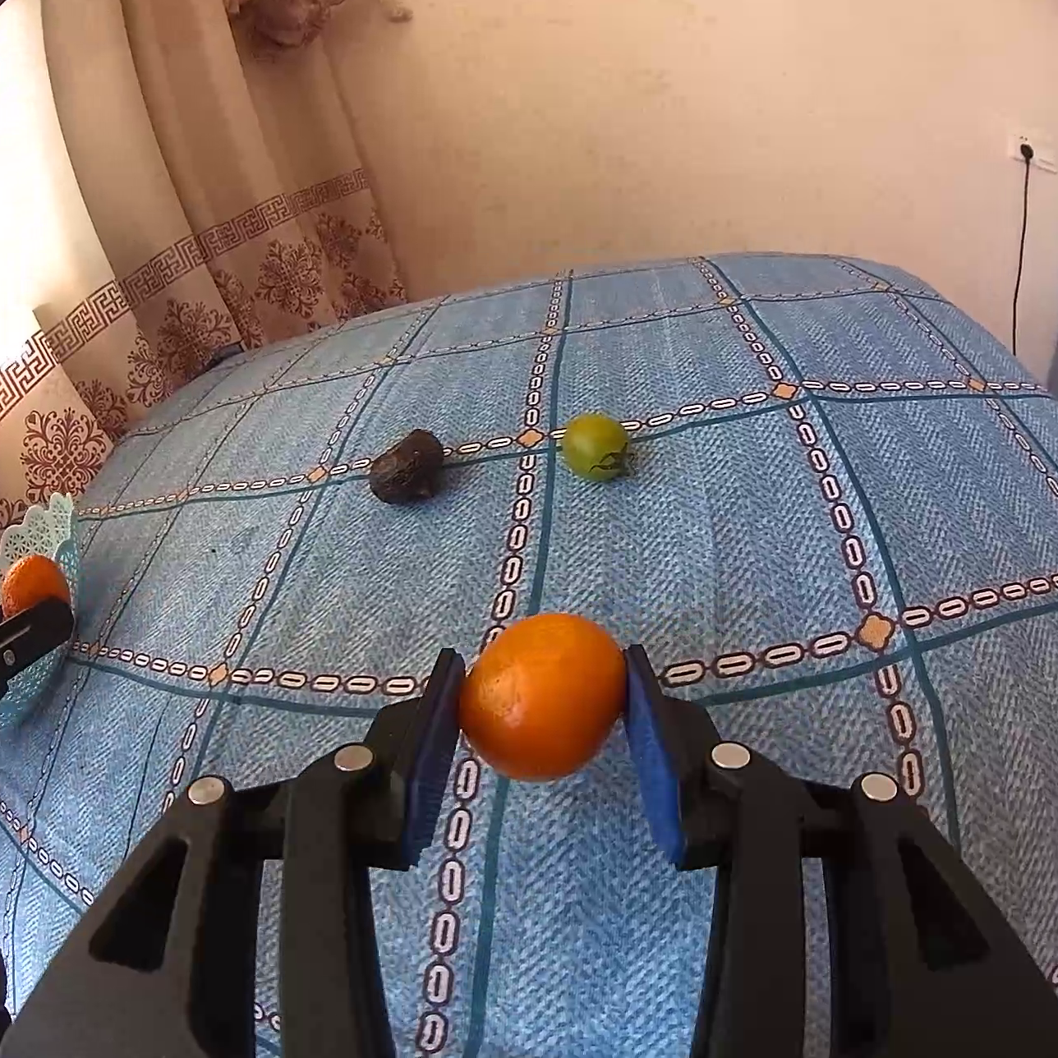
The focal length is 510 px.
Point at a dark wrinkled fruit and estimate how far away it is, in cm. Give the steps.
Pixel: (407, 477)
Edges: (377, 498), (444, 446)
Apparent size = sqrt((444 - 377)^2 + (498 - 446)^2) = 85 px
Real size: about 3.8 cm
Depth = focal length * real size / apparent size = 510 * 3.8 / 85 = 22.8 cm
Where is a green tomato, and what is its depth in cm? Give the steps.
Pixel: (594, 447)
Edges: (595, 411), (595, 481)
Apparent size = 481 - 411 = 70 px
Real size: about 2.9 cm
Depth = focal length * real size / apparent size = 510 * 2.9 / 70 = 21.1 cm
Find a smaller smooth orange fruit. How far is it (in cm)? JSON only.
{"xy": [543, 706], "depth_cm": 9.9}
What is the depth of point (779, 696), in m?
0.128
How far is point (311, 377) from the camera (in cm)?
36.9
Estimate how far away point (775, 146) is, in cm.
69.2
